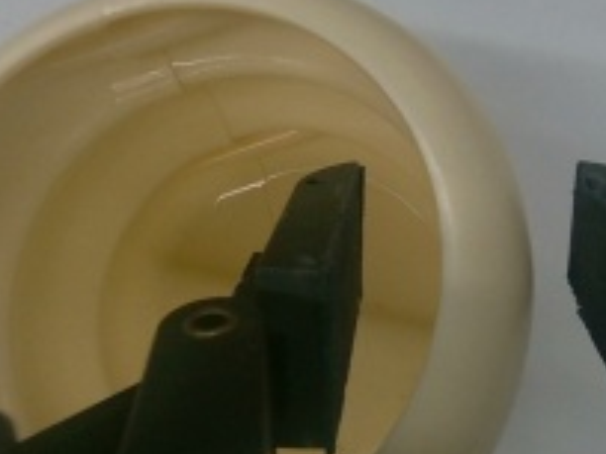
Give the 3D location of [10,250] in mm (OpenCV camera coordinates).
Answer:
(-53, 4, 131)

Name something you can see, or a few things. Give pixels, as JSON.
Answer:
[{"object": "wall", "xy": [482, 268]}]

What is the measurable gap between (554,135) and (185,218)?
10.6 cm

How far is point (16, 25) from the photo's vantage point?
0.229 metres

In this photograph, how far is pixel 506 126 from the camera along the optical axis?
0.185m

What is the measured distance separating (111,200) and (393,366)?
81 mm

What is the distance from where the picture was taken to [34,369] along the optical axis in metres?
0.132

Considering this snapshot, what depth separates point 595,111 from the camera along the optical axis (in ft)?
0.589

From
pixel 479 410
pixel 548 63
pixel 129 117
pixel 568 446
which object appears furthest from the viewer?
pixel 548 63

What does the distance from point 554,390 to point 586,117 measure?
79mm

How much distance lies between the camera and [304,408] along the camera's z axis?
72 millimetres

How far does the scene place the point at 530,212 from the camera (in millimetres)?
178

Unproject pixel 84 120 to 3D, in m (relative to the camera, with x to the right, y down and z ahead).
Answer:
(-0.043, -0.022, 0.136)

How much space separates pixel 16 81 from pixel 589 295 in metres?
0.102

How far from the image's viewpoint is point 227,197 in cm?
17.3

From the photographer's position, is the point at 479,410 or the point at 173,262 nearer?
the point at 479,410

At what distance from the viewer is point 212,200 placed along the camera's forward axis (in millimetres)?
172

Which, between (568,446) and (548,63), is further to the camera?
(548,63)
